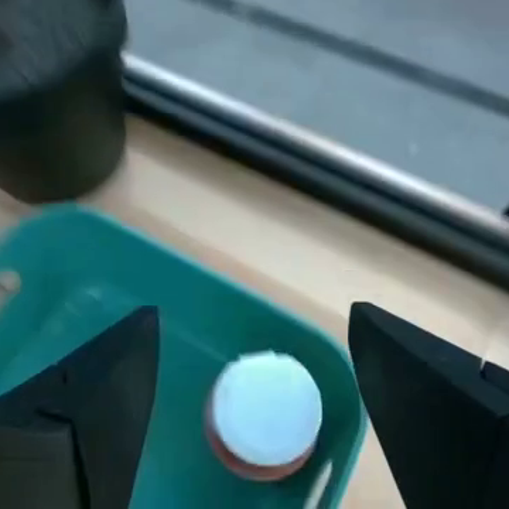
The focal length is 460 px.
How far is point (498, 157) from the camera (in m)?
1.162
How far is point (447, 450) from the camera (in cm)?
7.0
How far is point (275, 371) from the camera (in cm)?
11.6
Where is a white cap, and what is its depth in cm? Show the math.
Position in the image: (266, 398)
Endpoints: (257, 354), (276, 466)
Apparent size = √((276 − 257)² + (466 − 354)²) = 114 px
Physical size ≈ 2.6 cm
Depth = focal length × physical size ÷ apparent size = 460 × 2.6 ÷ 114 = 10.5 cm
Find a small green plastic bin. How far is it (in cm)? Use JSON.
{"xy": [96, 270], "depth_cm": 22.3}
